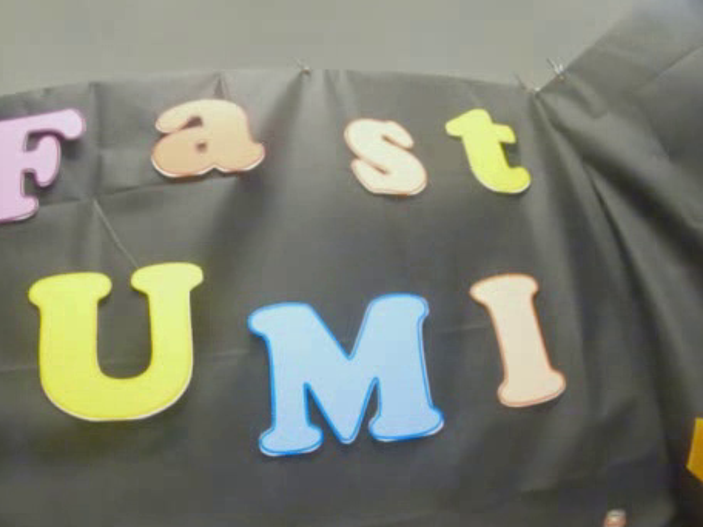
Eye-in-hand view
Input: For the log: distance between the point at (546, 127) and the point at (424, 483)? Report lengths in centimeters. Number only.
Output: 121.8
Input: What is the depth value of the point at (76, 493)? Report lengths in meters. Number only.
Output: 0.685
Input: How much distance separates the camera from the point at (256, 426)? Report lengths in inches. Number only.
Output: 33.1
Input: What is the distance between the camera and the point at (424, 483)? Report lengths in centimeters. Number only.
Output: 87.1
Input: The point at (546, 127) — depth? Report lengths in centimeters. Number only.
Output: 144.4
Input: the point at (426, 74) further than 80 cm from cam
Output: Yes.
